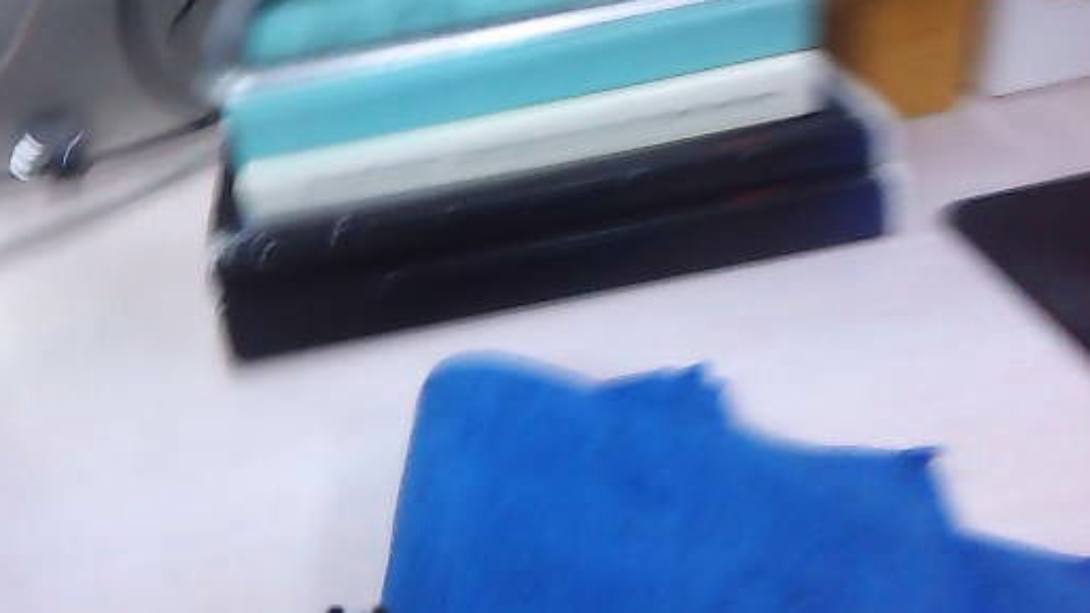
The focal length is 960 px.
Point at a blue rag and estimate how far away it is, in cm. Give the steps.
Location: (618, 582)
Edges: (391, 557), (1035, 557)
Size in the image = 1035 - 391 = 644 px
Real size: about 18.3 cm
Distance = focal length * real size / size in the image = 960 * 18.3 / 644 = 27.3 cm
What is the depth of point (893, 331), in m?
0.369
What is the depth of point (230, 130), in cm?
41.5
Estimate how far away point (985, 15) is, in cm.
47.4
